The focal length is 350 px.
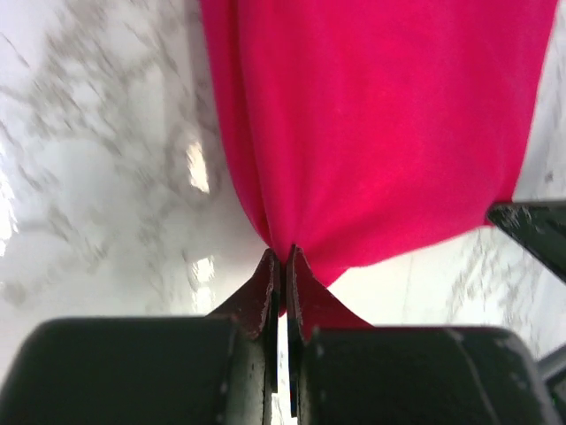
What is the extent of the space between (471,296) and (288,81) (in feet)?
0.79

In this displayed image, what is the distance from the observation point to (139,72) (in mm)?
121

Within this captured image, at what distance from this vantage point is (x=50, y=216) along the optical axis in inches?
4.73

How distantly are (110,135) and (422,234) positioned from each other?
175 millimetres

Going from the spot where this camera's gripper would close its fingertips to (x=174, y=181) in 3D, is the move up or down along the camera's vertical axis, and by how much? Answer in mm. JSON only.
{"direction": "up", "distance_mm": 32}

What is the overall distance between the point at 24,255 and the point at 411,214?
7.14 inches

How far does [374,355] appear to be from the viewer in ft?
0.11

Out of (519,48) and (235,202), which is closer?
(235,202)

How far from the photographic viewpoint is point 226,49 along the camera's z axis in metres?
0.13

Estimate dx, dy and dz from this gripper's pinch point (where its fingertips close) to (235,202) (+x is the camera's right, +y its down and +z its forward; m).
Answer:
(-0.021, -0.024, 0.005)

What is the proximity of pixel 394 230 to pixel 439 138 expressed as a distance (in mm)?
58

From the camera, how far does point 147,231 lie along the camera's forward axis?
0.14 metres

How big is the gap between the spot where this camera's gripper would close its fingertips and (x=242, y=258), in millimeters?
25

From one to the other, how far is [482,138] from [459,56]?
5.4 cm

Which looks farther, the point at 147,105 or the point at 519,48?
the point at 519,48

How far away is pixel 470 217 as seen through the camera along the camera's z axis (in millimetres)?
234

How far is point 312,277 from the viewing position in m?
0.11

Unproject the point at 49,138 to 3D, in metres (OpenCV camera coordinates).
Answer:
(-0.079, -0.025, 0.114)

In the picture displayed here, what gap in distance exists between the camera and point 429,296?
25.2 cm

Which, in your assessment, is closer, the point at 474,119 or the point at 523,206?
the point at 474,119

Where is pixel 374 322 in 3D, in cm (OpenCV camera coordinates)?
(5.7, 7.2, 22.8)

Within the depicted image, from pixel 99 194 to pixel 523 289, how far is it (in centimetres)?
36.7

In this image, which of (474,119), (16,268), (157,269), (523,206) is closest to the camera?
(16,268)

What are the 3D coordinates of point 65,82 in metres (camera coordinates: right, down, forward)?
(-0.073, -0.043, 0.112)

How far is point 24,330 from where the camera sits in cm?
12.6

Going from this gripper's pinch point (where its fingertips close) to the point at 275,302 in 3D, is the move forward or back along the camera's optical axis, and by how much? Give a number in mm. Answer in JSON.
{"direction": "back", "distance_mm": 61}

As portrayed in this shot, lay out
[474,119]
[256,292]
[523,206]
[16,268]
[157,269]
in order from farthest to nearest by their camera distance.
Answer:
[523,206]
[474,119]
[157,269]
[16,268]
[256,292]
